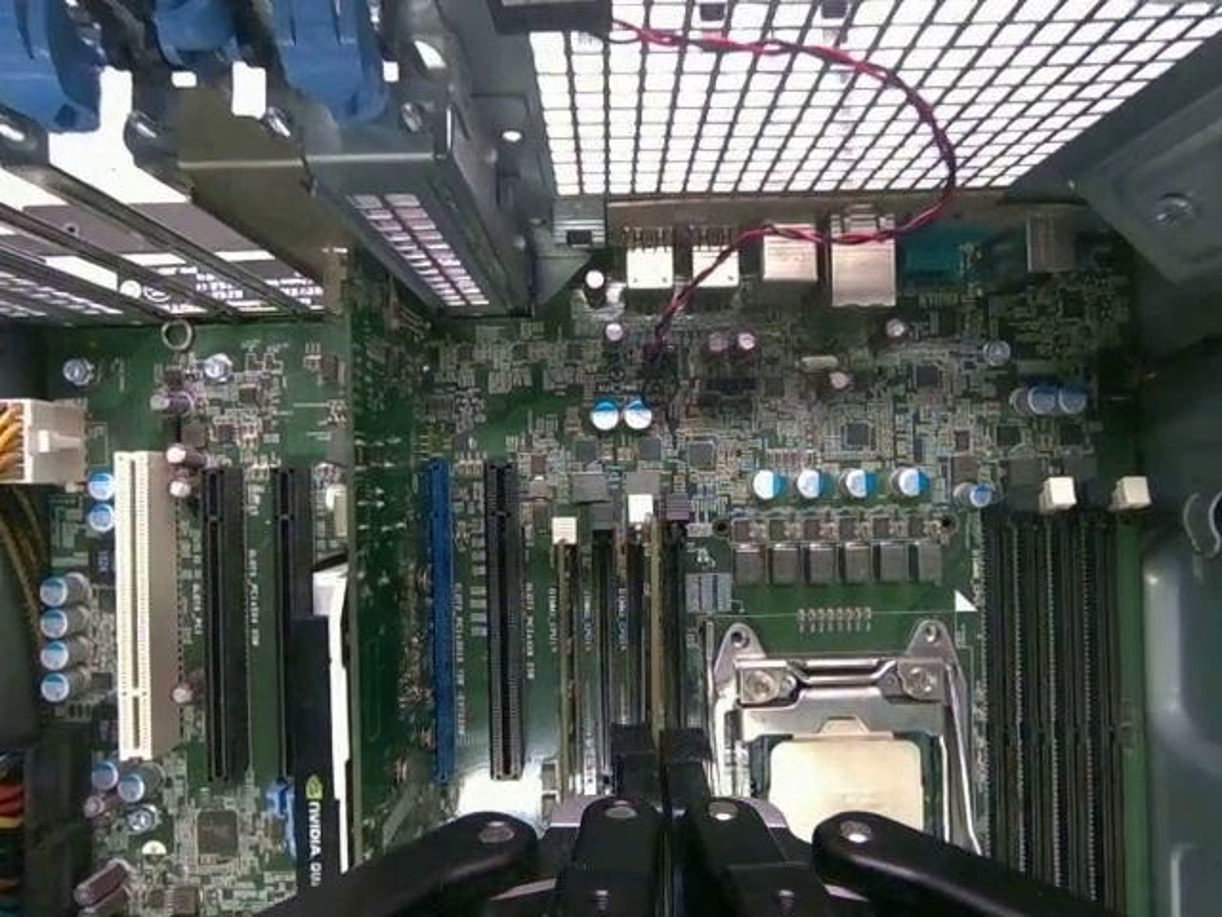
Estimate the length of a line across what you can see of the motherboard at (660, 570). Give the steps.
True size ≈ 31.9 cm
Endpoints: (53, 573), (1136, 568)
Size in pixels = √((1136 - 53)² + (573 - 568)²) = 1083 px
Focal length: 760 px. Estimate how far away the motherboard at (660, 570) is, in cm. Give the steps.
Depth = focal length × true size / size in pixels = 760 × 31.9 / 1083 = 22.4 cm
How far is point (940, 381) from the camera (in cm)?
22.2
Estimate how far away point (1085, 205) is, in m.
0.19
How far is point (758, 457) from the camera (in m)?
0.22
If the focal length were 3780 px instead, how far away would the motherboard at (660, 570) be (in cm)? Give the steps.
Depth = focal length × true size / size in pixels = 3780 × 31.9 / 1083 = 111.3 cm
